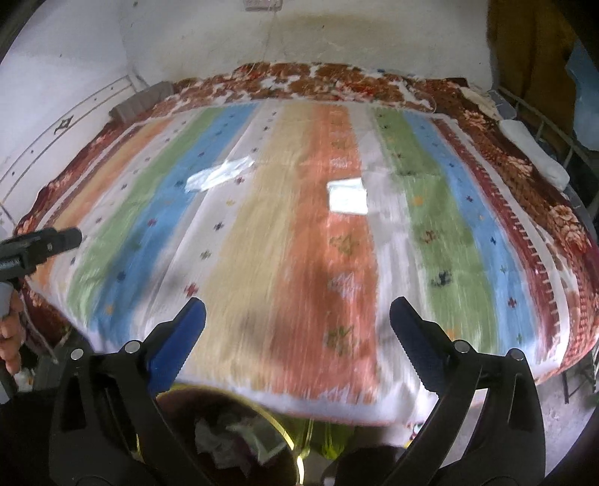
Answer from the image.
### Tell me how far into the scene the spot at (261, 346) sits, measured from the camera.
0.232 meters.

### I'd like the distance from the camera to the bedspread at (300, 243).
0.324 meters.

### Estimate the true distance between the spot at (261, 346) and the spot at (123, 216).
0.402 meters.

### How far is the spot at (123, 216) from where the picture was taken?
0.388 meters.

